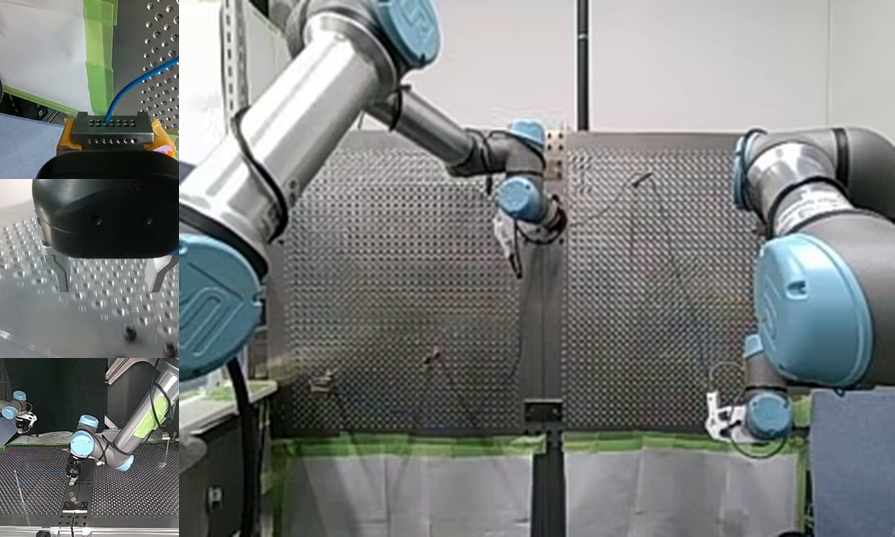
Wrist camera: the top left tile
The depth of the grey perforated plate seen at <174, 98> is 11.7 inches.
From the camera's viewpoint, the farther of the spot at pixel <19, 84> and the spot at pixel <47, 52> is the spot at pixel <19, 84>.
The spot at pixel <96, 38> appears at a camera distance of 11.7 inches.
Looking through the camera, the spot at pixel <65, 31> is about 12.6 inches away.
The estimated depth of the spot at pixel <84, 93> from the camera is 15.2 inches.
Looking through the camera, the spot at pixel <161, 22> is about 9.3 inches away.
